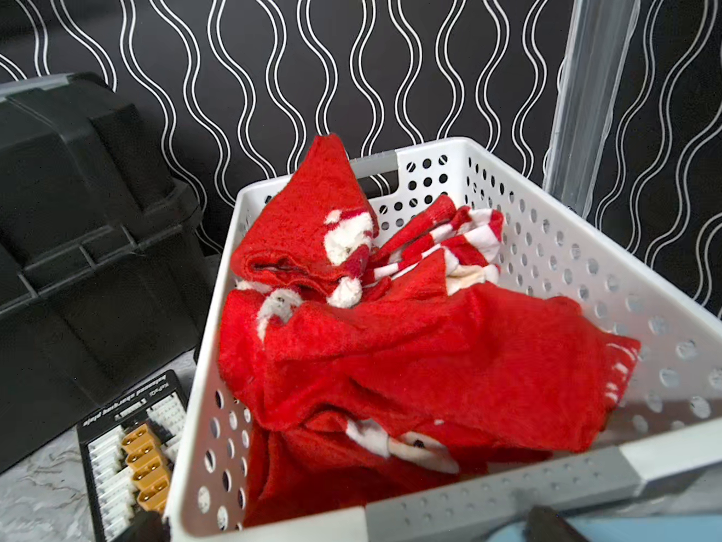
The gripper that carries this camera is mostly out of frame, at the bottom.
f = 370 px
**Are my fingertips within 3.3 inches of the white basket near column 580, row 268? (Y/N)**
N

